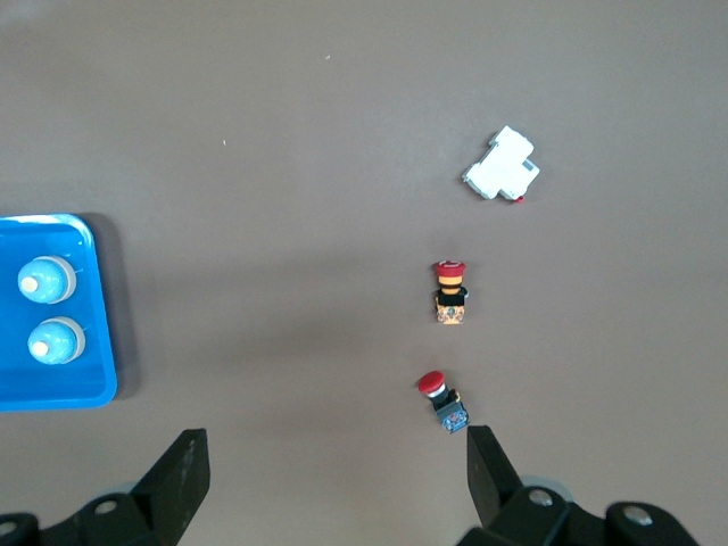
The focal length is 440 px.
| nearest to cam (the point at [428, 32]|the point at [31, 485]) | the point at [428, 32] |
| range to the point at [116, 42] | 21.4 inches |
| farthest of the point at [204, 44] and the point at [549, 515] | the point at [204, 44] |
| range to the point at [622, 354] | 23.1 inches |
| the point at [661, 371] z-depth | 23.2 inches |
